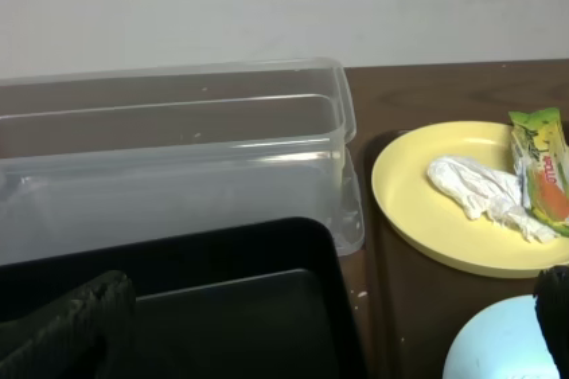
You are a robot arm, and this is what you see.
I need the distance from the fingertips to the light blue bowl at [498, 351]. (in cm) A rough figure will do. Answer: 17cm in a straight line.
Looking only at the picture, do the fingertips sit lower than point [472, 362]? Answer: No.
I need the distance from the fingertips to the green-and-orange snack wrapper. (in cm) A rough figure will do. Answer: 28cm in a straight line.
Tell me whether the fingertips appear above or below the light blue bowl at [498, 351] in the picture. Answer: The fingertips appear above the light blue bowl at [498, 351] in the picture.
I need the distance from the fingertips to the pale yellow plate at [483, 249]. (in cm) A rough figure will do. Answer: 25cm in a straight line.
